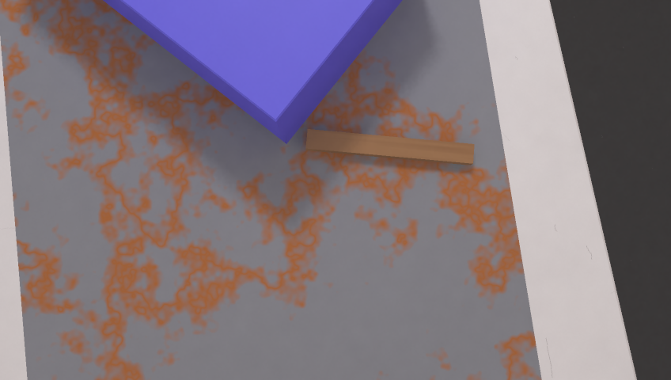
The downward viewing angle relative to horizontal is 84 degrees.
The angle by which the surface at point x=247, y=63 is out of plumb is 90 degrees.
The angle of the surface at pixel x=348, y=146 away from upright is 90 degrees.
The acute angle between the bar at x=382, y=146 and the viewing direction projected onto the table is 84 degrees.
